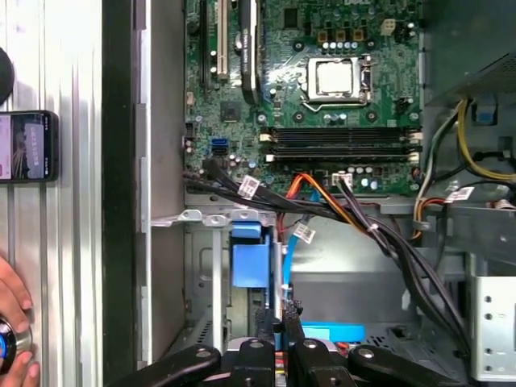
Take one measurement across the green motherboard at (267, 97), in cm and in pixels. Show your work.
Actual span ≈ 24.2 cm
Edge pixels: (185, 97), (419, 97)
Span in the image = 419 - 185 = 234 px
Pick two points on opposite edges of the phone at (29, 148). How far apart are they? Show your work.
Actual span ≈ 7.8 cm
Edge pixels: (29, 111), (29, 181)
Span in the image = 181 - 111 = 70 px
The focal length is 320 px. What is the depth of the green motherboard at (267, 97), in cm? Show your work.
Distance = focal length * actual span / span in the image = 320 * 24.2 / 234 = 33.1 cm
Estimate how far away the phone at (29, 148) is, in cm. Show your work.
Distance = focal length * actual span / span in the image = 320 * 7.8 / 70 = 35.7 cm
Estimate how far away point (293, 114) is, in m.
0.331
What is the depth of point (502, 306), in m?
0.181
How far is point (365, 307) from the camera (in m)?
0.344
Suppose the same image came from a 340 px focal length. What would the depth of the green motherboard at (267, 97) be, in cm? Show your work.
Distance = focal length * actual span / span in the image = 340 * 24.2 / 234 = 35.2 cm
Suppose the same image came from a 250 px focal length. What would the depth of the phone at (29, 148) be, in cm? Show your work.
Distance = focal length * actual span / span in the image = 250 * 7.8 / 70 = 27.9 cm
